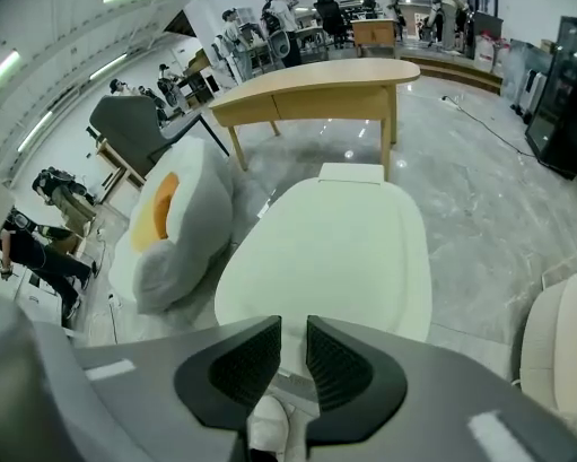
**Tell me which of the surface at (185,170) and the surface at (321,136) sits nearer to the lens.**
surface at (185,170)

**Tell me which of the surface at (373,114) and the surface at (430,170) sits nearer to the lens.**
surface at (373,114)

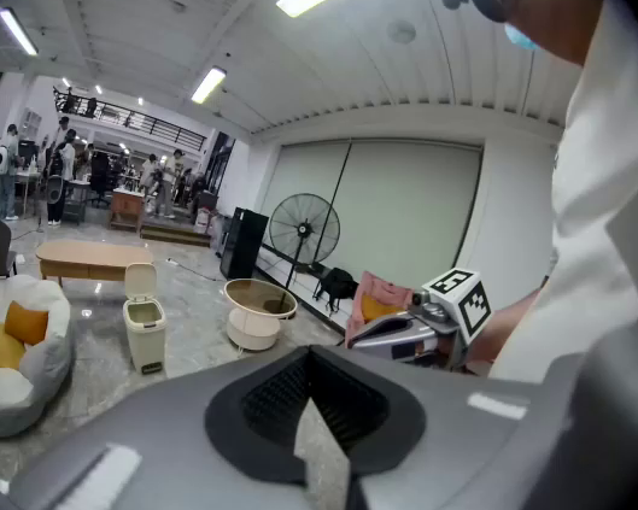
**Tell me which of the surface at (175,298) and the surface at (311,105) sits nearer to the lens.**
surface at (175,298)

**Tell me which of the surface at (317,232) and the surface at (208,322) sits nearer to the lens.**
surface at (208,322)

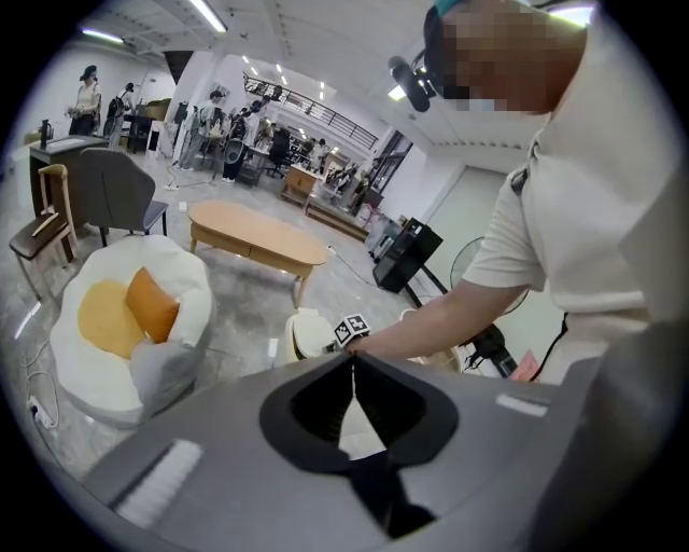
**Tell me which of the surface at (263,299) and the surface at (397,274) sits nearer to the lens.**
surface at (263,299)

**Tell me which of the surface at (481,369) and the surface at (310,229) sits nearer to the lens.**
surface at (481,369)

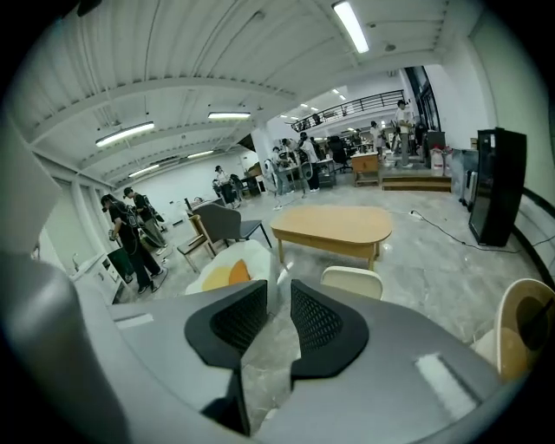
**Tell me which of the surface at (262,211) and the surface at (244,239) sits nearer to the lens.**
surface at (244,239)

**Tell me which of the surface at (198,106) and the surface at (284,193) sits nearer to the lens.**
surface at (198,106)

